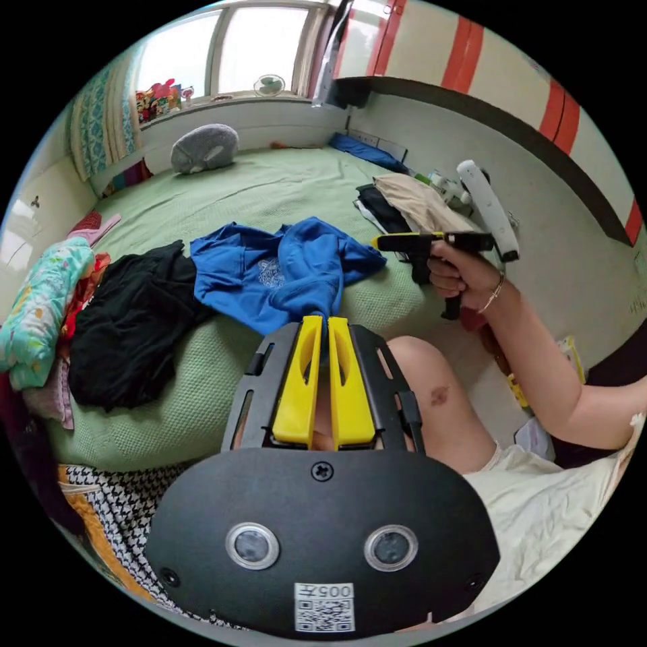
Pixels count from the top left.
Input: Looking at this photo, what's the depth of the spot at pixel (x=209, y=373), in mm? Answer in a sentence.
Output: The camera is separated from the spot at pixel (x=209, y=373) by 330 mm.
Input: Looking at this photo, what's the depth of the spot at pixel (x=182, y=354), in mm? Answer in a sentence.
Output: The camera is separated from the spot at pixel (x=182, y=354) by 329 mm.
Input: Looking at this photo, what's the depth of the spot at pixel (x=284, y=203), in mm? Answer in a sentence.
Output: The camera is separated from the spot at pixel (x=284, y=203) by 612 mm.
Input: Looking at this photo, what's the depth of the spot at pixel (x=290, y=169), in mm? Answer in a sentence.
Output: The camera is separated from the spot at pixel (x=290, y=169) by 871 mm.
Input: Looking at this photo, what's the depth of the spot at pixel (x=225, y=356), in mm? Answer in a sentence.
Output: The camera is separated from the spot at pixel (x=225, y=356) by 353 mm.
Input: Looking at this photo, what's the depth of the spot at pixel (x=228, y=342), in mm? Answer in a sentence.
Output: The camera is separated from the spot at pixel (x=228, y=342) by 364 mm.
